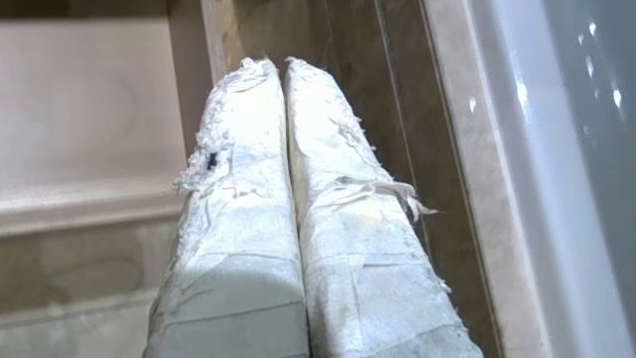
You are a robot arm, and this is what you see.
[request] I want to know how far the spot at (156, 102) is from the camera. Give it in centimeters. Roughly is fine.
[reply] approx. 77cm
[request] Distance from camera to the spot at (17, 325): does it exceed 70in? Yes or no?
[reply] no
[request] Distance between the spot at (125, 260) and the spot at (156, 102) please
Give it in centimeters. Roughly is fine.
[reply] approx. 30cm
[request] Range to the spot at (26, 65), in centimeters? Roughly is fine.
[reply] approx. 69cm
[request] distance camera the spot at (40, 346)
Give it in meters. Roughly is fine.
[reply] approx. 0.88m
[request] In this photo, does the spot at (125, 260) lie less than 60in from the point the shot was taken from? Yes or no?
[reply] yes
